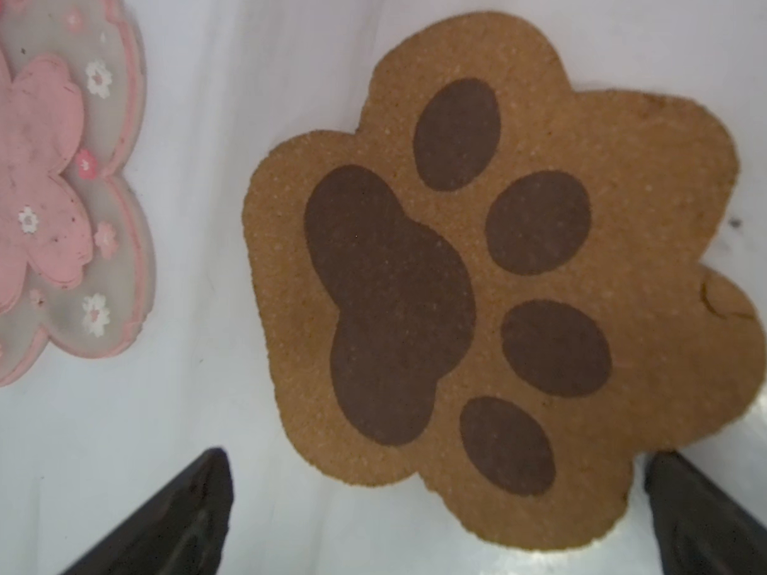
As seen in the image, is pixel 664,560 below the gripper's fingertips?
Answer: yes
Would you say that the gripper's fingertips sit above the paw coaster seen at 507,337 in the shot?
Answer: no
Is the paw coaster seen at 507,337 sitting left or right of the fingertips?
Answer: right
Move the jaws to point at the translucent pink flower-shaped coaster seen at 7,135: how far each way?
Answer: 16 cm to the left, then 5 cm up
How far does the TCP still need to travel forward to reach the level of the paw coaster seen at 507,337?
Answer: 2 cm
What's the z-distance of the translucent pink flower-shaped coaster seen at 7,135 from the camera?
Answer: 16 cm
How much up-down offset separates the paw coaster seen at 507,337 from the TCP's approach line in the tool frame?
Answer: 2 cm up
